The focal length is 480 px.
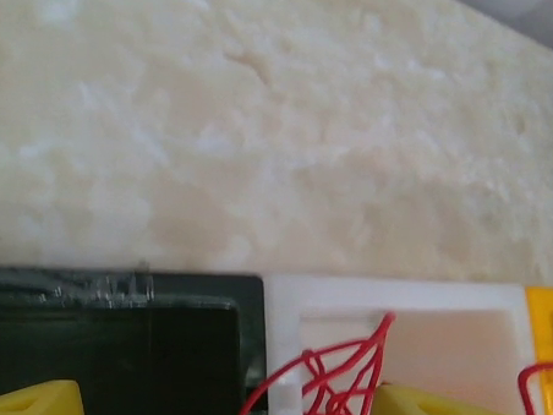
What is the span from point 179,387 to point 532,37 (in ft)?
1.361

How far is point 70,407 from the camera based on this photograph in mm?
82

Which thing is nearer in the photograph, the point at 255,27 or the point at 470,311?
the point at 470,311

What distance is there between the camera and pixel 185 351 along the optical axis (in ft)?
0.530

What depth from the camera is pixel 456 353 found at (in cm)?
21.3

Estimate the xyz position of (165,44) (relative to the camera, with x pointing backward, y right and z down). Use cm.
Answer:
(-23.5, -5.4, -8.0)

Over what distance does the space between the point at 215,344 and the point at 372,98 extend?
207 millimetres

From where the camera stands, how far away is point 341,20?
30.5 centimetres

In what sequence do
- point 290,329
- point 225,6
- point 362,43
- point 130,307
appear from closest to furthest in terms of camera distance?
1. point 130,307
2. point 290,329
3. point 225,6
4. point 362,43

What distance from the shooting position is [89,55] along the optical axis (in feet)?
0.698

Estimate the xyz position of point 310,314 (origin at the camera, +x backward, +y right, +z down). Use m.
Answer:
(-0.147, 0.010, 0.032)

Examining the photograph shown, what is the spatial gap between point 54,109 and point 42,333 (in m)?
0.094

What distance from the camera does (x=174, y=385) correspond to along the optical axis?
16.7cm

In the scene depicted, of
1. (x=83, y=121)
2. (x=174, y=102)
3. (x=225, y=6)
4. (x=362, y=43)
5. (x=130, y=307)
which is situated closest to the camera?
(x=130, y=307)

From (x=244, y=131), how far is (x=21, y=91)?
0.105 meters

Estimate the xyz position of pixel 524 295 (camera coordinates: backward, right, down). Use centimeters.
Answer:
(-20.3, 9.9, 3.6)

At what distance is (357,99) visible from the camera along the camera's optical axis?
29.5 cm

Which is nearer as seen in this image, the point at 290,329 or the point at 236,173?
the point at 290,329

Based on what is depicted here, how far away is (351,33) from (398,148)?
0.076 m

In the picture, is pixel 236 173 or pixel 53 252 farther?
pixel 236 173

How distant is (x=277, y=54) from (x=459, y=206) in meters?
0.151

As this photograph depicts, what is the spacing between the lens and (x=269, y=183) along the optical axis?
0.811 ft

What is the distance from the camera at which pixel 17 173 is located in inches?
7.24
